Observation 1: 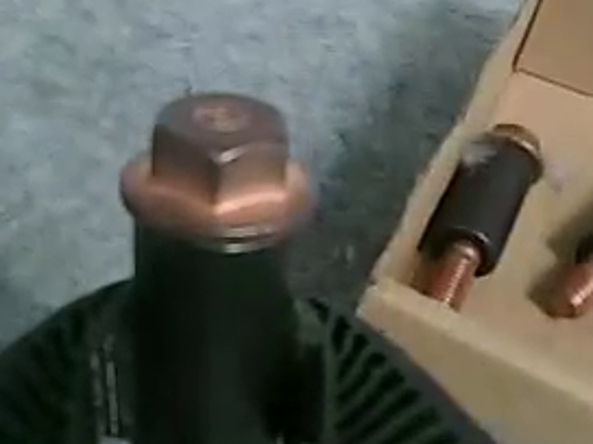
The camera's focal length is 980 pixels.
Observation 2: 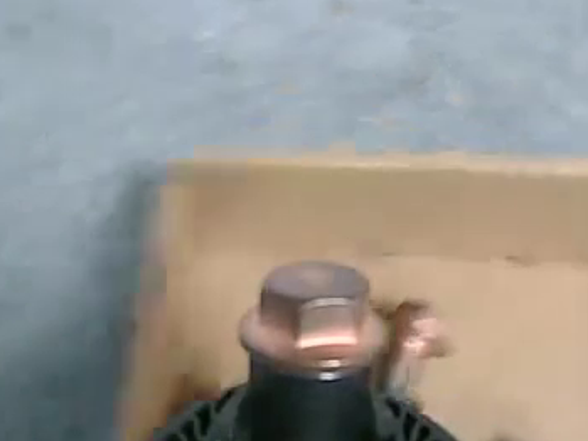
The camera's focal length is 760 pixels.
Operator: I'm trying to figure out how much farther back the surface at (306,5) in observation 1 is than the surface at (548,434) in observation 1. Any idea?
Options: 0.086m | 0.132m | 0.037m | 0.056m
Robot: 0.132m
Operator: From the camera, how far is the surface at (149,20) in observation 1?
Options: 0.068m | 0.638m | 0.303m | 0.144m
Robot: 0.303m
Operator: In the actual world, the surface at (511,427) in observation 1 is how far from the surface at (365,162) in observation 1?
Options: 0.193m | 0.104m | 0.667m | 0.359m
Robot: 0.104m
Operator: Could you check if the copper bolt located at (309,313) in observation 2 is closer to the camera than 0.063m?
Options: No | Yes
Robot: No
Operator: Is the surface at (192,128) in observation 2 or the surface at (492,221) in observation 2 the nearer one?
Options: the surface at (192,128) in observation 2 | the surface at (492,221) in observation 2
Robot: the surface at (492,221) in observation 2
